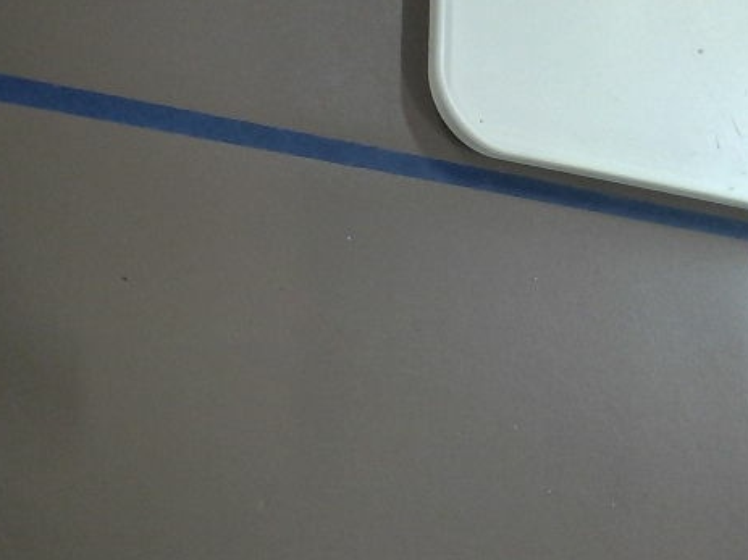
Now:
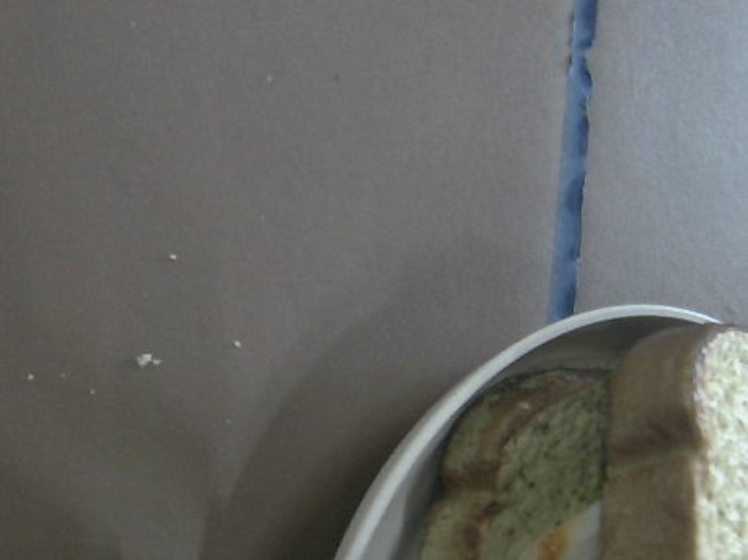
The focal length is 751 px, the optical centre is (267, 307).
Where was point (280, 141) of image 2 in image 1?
[622, 539]
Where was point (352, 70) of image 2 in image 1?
[653, 488]
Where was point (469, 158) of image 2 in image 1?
[716, 524]
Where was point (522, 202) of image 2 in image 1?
[747, 544]
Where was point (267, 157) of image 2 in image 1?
[617, 550]
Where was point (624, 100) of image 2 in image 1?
out of view
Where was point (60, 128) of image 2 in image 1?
[525, 558]
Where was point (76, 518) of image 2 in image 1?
out of view
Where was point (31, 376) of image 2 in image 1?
out of view
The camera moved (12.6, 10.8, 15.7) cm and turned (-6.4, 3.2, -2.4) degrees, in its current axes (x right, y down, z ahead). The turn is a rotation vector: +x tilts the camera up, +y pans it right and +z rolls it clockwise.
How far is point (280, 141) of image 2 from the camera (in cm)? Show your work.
Same point in image 1: (622, 539)
Lens distortion: small
Corrected for the turn = (622, 539) rotated by (6.4, -3.2, 2.4) degrees = (555, 458)
Shift in y = 458 - 141 = 317 px
Pixels from centre = 458 - 307 = 151 px
Depth = (focal length × move down - pixels from centre × move ahead) / shift = (751 × 10.8 - 151 × 15.7) / 317 = (8110.8 - 2370.7) / 317 = 5740.1 / 317 = 18.1 cm
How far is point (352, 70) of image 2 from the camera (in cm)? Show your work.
Same point in image 1: (653, 488)
Lens distortion: small
Corrected for the turn = (653, 488) rotated by (6.4, -3.2, 2.4) degrees = (588, 412)
Shift in y = 412 - 70 = 342 px
Pixels from centre = 412 - 307 = 105 px
Depth = (focal length × move down - pixels from centre × move ahead) / shift = (751 × 10.8 - 105 × 15.7) / 342 = (8110.8 - 1648.5) / 342 = 6462.3 / 342 = 18.9 cm
